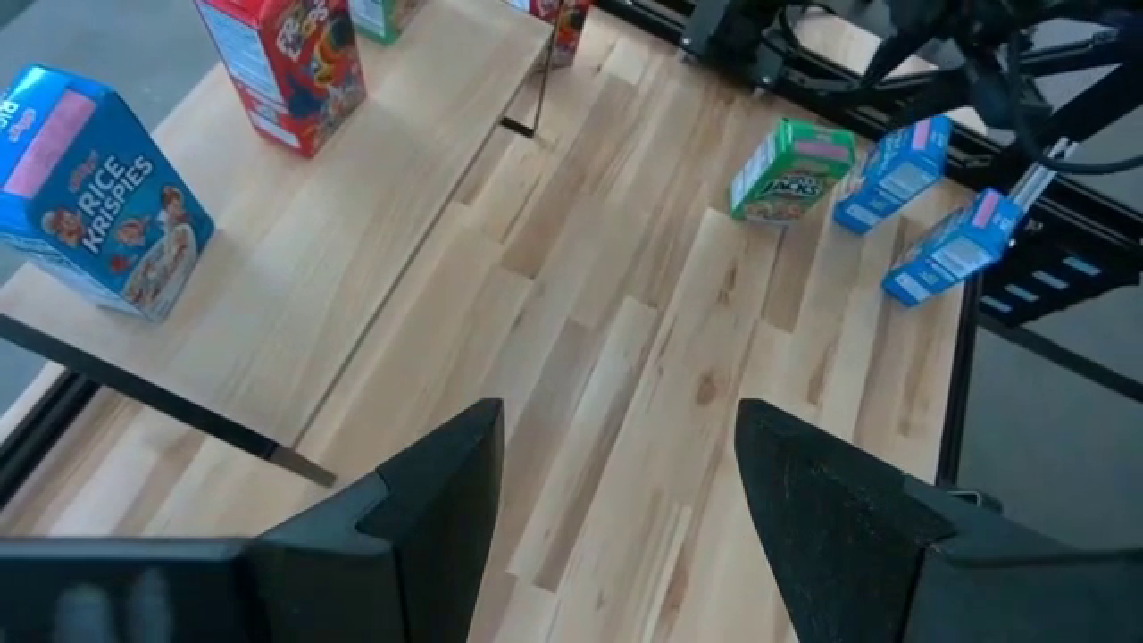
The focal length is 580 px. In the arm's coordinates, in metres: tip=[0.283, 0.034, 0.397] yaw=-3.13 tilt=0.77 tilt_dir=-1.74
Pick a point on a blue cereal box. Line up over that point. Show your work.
Blue cereal box: at (104, 222)
Going straight down, the gripper lands at: (503, 542)
Error right in the picture ≈ -0.217 m
Error up in the picture ≈ 0.133 m
Picture right, in the arm's axes = (cos(yaw), sin(yaw)) = (cos(-3.13), sin(-3.13)) = (-1.000, -0.012)
Picture up, in the arm's axes = (-sin(yaw), cos(yaw)) = (0.012, -1.000)
Move = error right × picture right + error up × picture up = -0.217 × (-1.000, -0.012) + 0.133 × (0.012, -1.000) = (0.219, -0.130) m
Target = tip + move = (0.283, 0.034) + (0.219, -0.130) = (0.502, -0.096) m
Length of the move = √(0.219² + (-0.130)²) = 0.255 m
Lined up to begin with (within 0.02 m)? 0.255 ≥ 0.02, so no
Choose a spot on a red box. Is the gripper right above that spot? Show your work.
Red box: at (283, 38)
Going straight down, the gripper lands at: (503, 542)
Error right in the picture ≈ -0.150 m
Error up in the picture ≈ 0.248 m
Picture right, in the arm's axes = (cos(yaw), sin(yaw)) = (cos(-3.13), sin(-3.13)) = (-1.000, -0.012)
Picture up, in the arm's axes = (-sin(yaw), cos(yaw)) = (0.012, -1.000)
Move = error right × picture right + error up × picture up = -0.150 × (-1.000, -0.012) + 0.248 × (0.012, -1.000) = (0.153, -0.246) m
Target = tip + move = (0.283, 0.034) + (0.153, -0.246) = (0.436, -0.212) m
Length of the move = √(0.153² + (-0.246)²) = 0.290 m
Lined up (within 0.02 m)? 0.290 ≥ 0.02, so no
